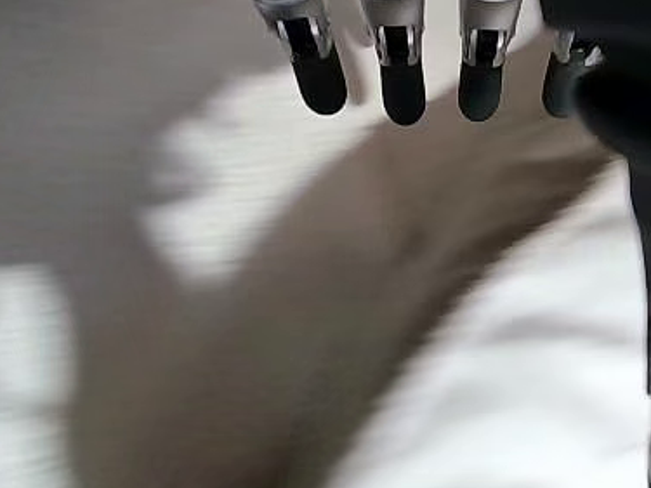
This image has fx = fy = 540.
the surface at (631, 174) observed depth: 3.8 inches
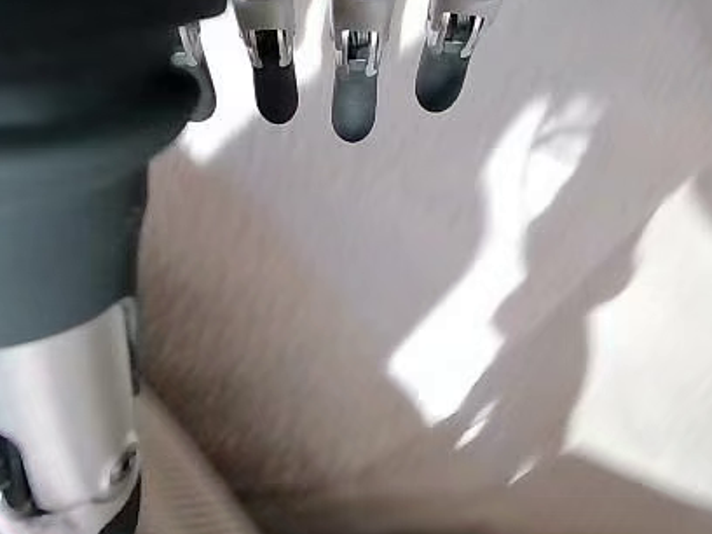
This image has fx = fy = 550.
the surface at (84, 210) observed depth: 2.5 inches
